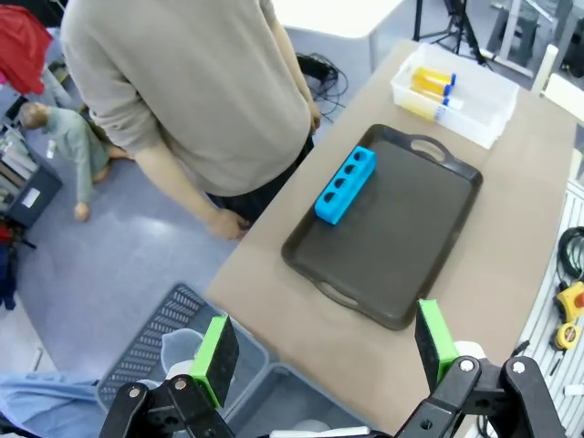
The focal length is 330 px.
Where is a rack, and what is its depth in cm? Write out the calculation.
Location: (347, 185)
Edge pixels: (321, 219), (371, 150)
Span in the image = sqrt((371 - 321)**2 + (219 - 150)**2) = 85 px
Physical span ~ 17.9 cm
Distance = focal length * physical span / span in the image = 330 * 17.9 / 85 = 69.5 cm
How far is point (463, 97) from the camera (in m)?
0.757
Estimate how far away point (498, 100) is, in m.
0.721
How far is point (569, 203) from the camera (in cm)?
71.3
